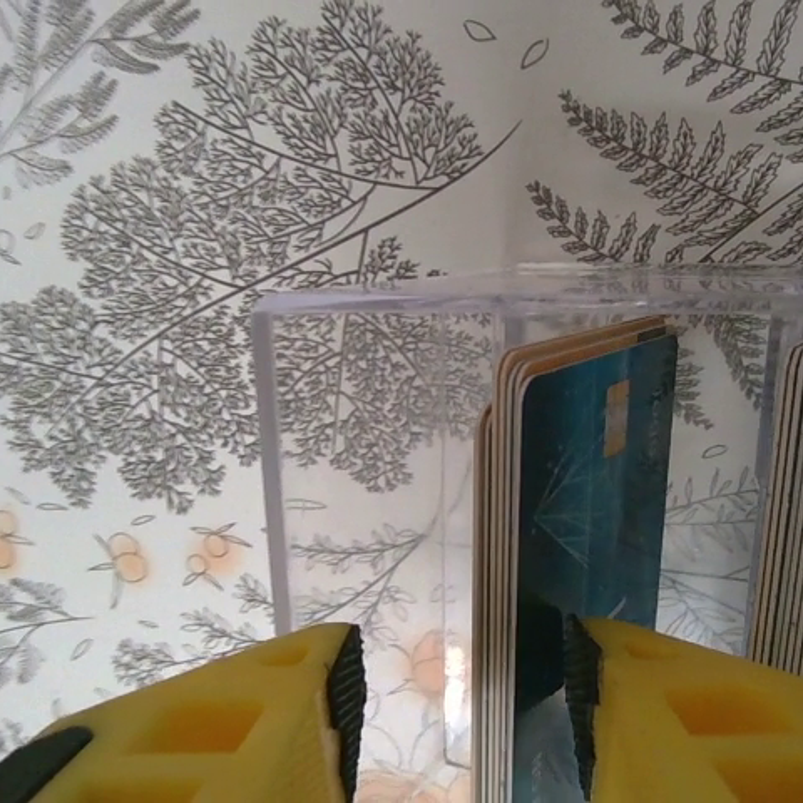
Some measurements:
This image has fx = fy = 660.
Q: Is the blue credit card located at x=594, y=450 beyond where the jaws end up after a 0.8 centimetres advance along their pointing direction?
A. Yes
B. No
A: A.
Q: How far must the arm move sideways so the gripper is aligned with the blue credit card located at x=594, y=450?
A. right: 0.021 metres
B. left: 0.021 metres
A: A.
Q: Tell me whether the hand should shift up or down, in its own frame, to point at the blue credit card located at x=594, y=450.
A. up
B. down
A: A.
